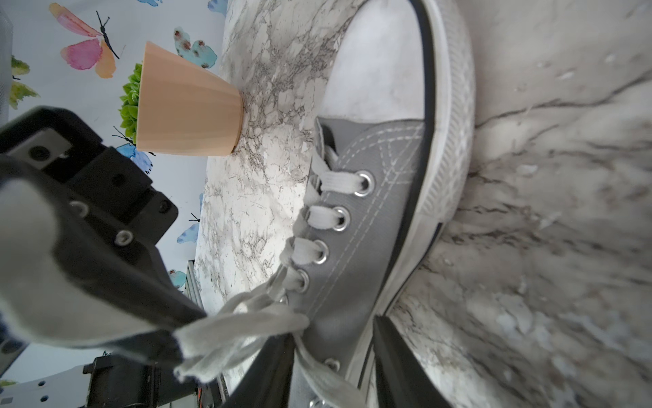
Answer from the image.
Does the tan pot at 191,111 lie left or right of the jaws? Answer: Left, no doubt.
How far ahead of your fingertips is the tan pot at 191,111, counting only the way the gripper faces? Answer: 25.8 cm along the approach axis.
